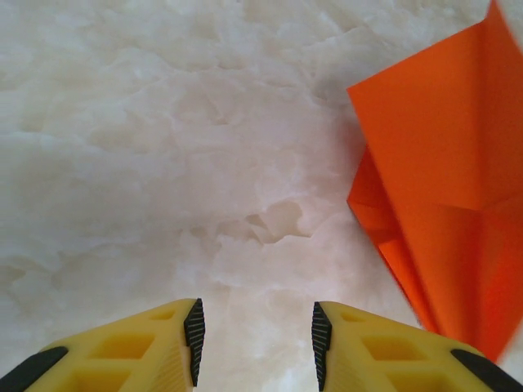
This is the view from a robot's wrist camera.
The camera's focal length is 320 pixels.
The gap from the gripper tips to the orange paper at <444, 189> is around 5.6 inches.
